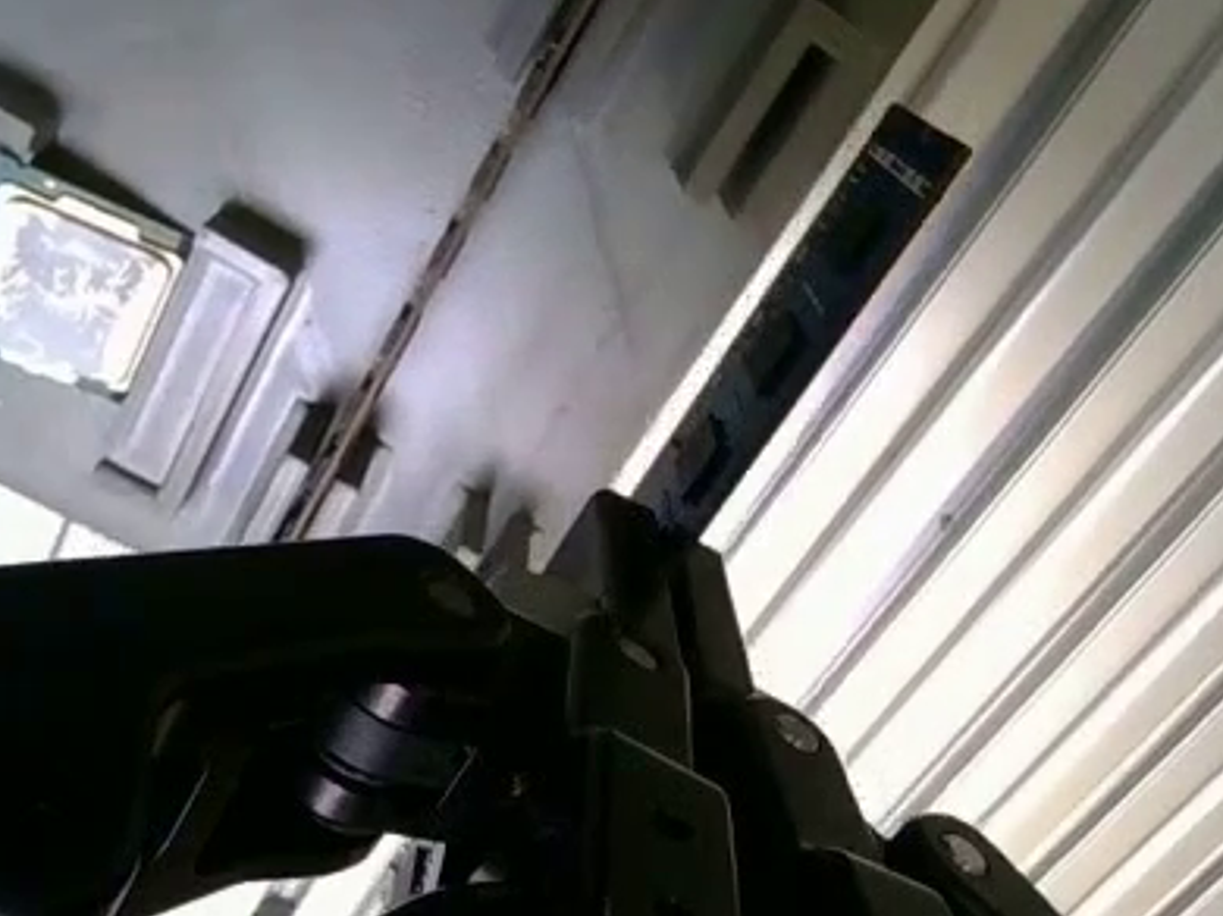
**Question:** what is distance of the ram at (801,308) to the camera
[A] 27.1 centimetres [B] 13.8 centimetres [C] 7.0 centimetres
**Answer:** B

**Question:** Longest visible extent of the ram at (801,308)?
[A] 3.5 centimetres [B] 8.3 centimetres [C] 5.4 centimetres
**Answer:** C

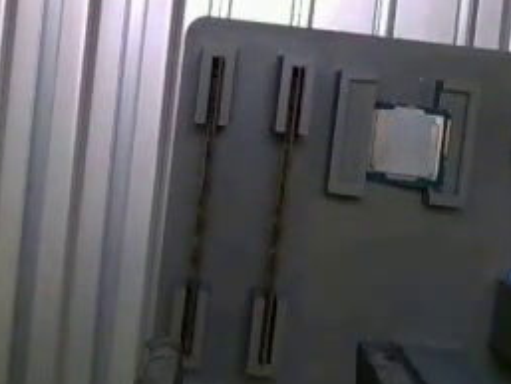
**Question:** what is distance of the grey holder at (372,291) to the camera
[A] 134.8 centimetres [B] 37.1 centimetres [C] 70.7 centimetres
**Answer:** B

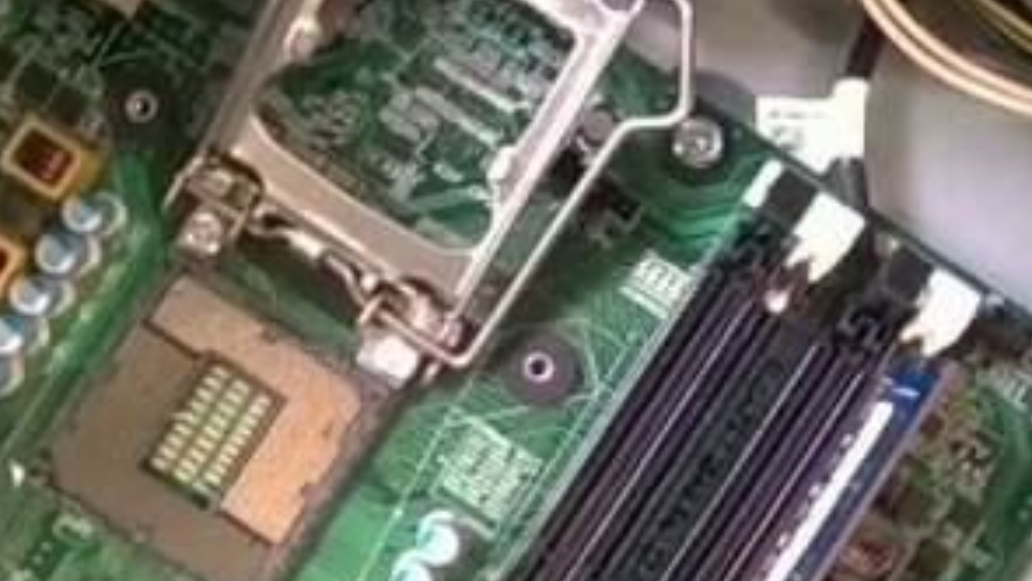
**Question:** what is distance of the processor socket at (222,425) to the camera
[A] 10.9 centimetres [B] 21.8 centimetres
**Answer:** B

